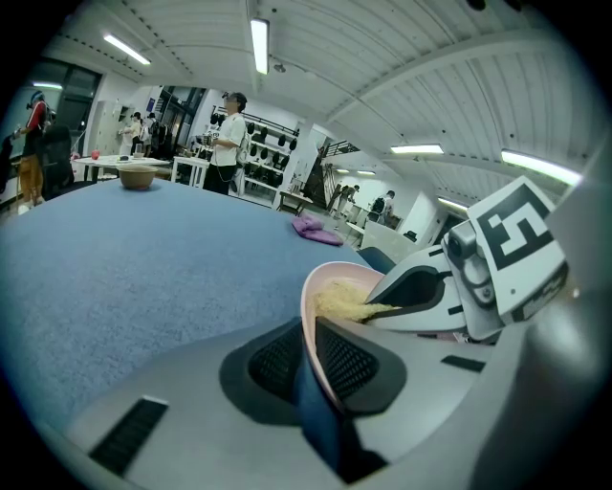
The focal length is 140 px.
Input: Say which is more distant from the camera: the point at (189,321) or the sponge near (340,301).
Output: The sponge near (340,301).
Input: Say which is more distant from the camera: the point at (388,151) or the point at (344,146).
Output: The point at (344,146).
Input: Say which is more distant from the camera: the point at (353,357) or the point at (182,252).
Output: The point at (182,252).
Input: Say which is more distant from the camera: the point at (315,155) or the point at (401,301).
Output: The point at (315,155).
